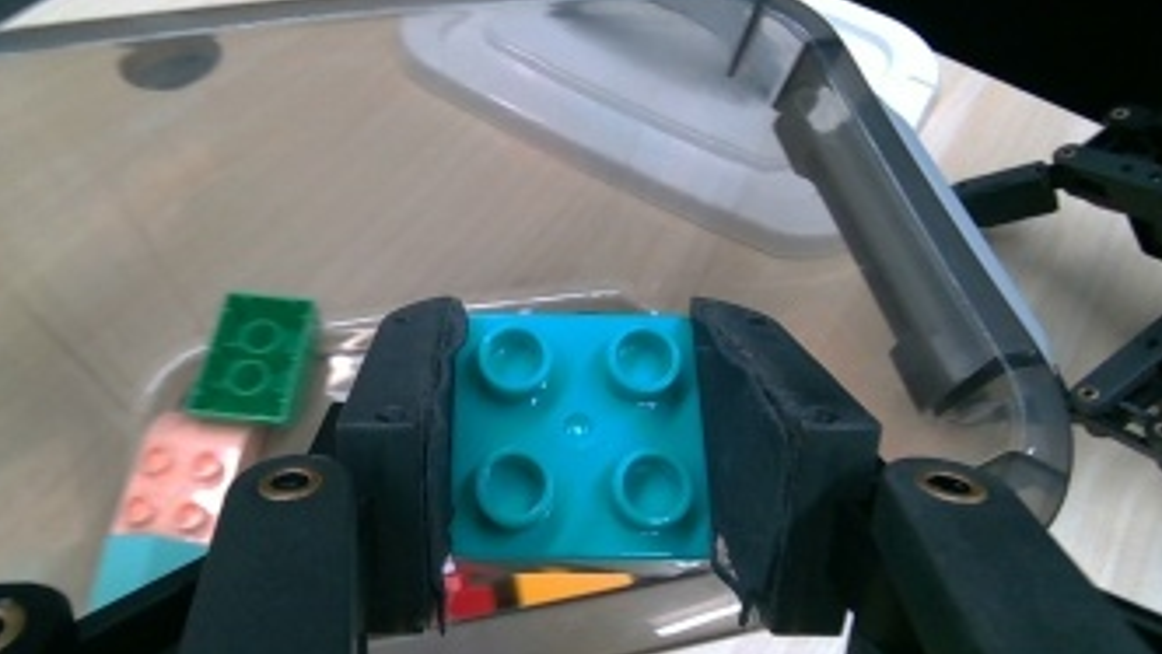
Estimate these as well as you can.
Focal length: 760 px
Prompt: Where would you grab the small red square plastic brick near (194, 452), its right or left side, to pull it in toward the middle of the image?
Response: right

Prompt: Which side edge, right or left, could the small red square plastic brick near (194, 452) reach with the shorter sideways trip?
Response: left

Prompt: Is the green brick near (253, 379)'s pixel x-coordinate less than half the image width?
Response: yes

